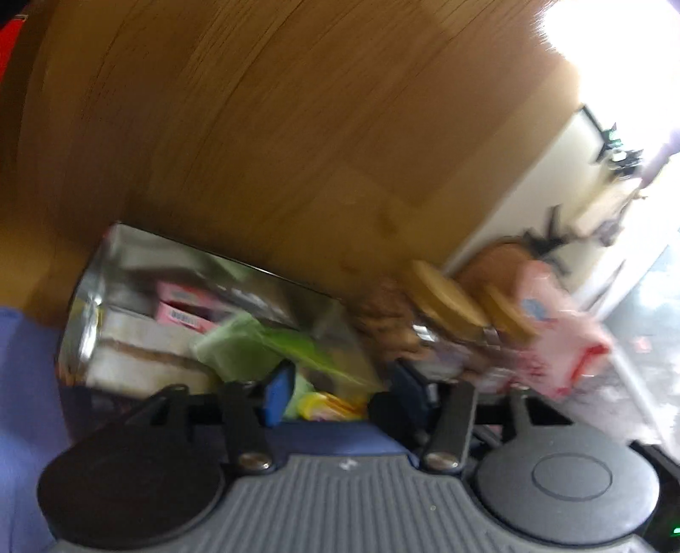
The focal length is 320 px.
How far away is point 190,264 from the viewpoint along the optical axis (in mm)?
210

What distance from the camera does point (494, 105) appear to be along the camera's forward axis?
20.1 centimetres

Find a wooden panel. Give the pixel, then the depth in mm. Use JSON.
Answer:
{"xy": [298, 126], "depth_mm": 182}

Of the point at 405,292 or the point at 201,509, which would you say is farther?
the point at 405,292

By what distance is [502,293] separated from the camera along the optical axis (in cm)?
35.2

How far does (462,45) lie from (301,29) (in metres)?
0.110

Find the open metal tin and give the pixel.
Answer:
[97, 306]

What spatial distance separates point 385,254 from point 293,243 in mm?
88

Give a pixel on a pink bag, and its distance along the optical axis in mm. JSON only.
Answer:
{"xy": [560, 336], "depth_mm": 347}

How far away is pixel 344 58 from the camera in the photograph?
154mm

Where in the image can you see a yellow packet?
(324, 406)

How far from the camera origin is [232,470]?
6.0 cm

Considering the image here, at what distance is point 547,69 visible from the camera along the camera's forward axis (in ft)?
0.594

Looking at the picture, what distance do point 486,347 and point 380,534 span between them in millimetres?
293

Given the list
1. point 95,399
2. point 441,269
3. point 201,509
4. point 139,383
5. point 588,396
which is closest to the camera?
point 201,509

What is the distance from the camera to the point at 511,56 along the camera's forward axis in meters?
0.168

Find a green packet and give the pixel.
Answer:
[262, 344]

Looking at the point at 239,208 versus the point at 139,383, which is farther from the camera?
the point at 239,208

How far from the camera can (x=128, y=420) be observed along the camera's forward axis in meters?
0.065

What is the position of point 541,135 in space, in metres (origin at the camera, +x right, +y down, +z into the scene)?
(0.188, -0.152, 0.238)

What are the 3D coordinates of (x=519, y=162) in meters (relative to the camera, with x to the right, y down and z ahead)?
(0.167, -0.126, 0.257)

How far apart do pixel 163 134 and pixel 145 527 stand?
19.8 centimetres
